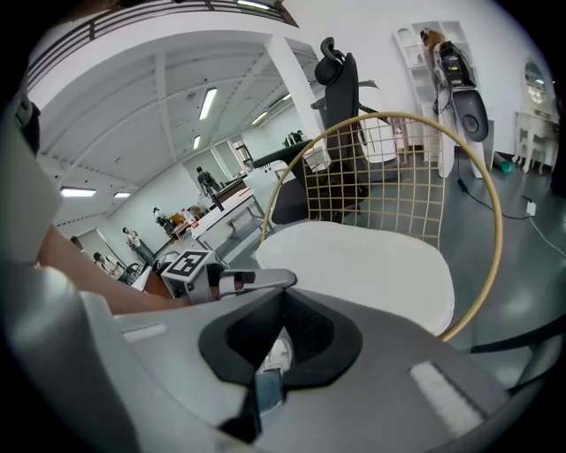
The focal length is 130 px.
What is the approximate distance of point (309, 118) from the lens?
1.547 meters

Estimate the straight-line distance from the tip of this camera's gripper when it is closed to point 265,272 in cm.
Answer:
6.8

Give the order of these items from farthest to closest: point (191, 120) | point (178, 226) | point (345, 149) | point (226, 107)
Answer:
point (178, 226) > point (226, 107) > point (191, 120) > point (345, 149)

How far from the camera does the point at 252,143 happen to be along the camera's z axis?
5.213 meters

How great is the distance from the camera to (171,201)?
4.284m

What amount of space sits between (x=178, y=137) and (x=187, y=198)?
8.233 feet

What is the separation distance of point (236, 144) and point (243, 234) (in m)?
5.642

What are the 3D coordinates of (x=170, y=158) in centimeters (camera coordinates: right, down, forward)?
(-416.3, -234.7, 366.7)

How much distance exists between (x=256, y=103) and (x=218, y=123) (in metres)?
1.477

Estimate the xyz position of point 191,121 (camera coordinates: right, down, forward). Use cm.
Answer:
(-251.4, -273.7, 262.0)

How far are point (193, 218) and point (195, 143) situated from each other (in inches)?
175.85

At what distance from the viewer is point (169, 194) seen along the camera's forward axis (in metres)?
4.202

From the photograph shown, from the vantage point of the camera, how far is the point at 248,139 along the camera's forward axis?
5.112 metres

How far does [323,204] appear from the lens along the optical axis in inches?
17.04

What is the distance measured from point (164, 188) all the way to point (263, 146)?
4.506m

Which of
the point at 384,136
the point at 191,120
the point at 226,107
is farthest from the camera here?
the point at 226,107

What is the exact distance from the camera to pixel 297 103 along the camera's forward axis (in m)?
1.493

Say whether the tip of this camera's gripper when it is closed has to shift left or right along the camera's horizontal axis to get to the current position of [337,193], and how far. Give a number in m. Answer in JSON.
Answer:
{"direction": "right", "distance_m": 0.174}

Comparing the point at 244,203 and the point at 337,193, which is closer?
the point at 337,193

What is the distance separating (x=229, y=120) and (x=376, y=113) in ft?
18.314

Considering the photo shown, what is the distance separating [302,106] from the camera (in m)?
1.480

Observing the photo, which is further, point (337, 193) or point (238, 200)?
point (238, 200)

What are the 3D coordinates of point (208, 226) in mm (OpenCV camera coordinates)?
(-634, 21, 1013)

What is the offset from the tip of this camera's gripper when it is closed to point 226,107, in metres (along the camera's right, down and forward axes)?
(-1.689, -3.431, 2.865)

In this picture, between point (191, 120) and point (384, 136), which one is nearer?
point (384, 136)

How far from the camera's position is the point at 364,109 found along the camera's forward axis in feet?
2.860
